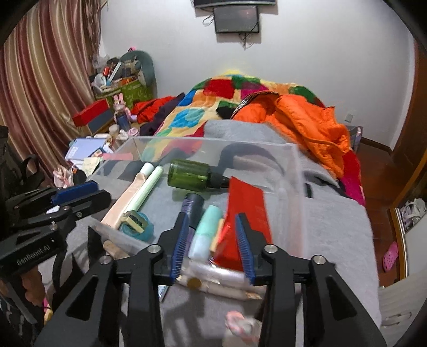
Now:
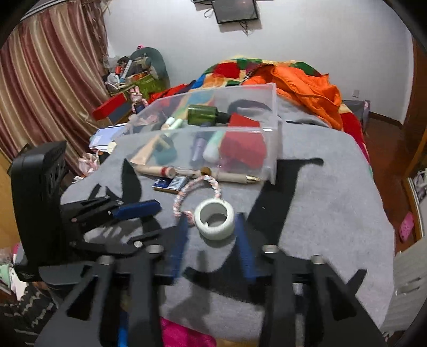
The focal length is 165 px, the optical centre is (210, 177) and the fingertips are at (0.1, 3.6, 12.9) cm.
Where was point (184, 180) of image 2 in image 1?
[162, 290]
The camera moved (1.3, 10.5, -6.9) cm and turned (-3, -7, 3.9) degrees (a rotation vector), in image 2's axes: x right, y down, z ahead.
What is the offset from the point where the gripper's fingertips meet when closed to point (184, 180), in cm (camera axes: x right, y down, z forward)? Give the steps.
Match in image 1: (162, 290)
Lens distortion: too large to triangulate
Depth ~ 22.0 cm
Right of the camera = (x - centre x) * depth / focal length = (184 - 210) * 22.0 / 165 = -3.5 cm
Down from the camera = (y - centre y) * depth / focal length = (180 - 177) * 22.0 / 165 = 0.4 cm
Offset = (right, down, depth) - fingertips = (-3.5, 0.4, 22.0) - (0.1, 3.6, 12.9) = (-3.6, -3.2, 9.1) cm
Between the fingers? no
